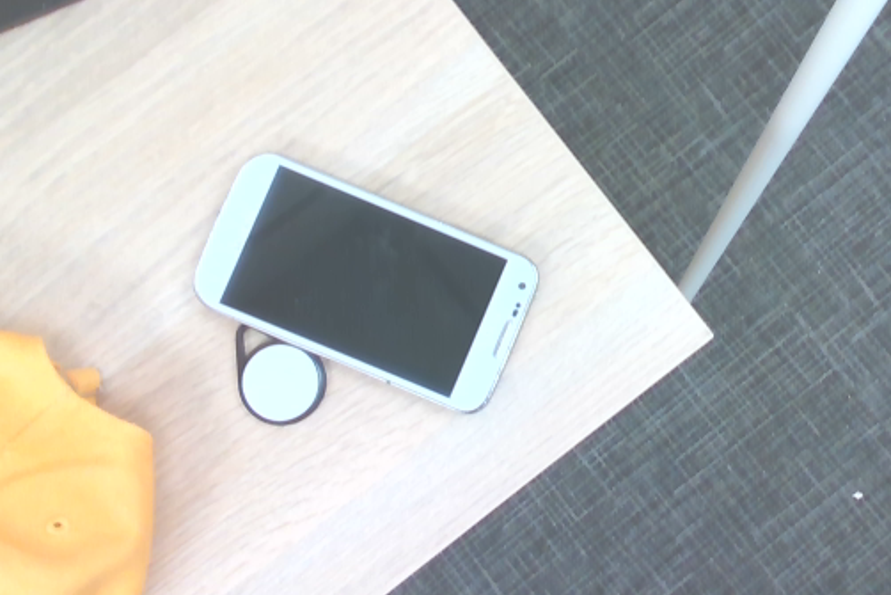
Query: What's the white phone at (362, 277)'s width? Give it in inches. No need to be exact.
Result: Maybe 3 in.
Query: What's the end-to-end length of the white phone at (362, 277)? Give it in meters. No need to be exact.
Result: Looks like 0.13 m.
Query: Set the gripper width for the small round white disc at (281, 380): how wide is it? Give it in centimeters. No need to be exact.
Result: 4 cm, roughly.
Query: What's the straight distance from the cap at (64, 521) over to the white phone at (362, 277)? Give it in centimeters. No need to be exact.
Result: Around 13 cm, point to point.
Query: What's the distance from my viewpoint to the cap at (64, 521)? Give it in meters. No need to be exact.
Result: The cap at (64, 521) sits about 0.38 m away.
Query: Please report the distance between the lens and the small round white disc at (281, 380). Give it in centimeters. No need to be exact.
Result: 43 cm or so.
